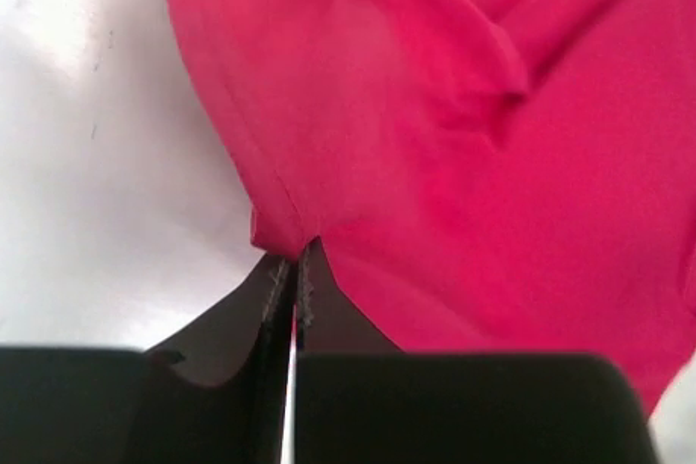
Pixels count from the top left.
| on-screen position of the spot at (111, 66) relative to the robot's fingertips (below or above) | above |
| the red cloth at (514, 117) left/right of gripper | right |
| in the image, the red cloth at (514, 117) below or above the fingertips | above |
